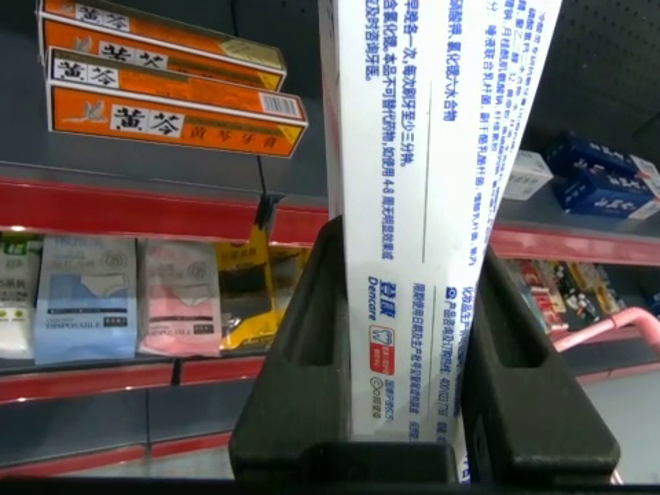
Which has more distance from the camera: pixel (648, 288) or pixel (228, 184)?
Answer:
pixel (648, 288)
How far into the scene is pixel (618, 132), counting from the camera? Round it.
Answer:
around 87 cm
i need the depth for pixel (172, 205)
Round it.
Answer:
around 36 cm
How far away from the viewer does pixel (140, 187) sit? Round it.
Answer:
around 35 cm
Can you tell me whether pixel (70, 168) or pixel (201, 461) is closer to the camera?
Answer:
pixel (70, 168)
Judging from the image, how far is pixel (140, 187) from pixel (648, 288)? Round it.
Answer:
around 162 cm
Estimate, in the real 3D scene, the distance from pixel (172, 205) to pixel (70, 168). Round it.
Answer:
around 7 cm
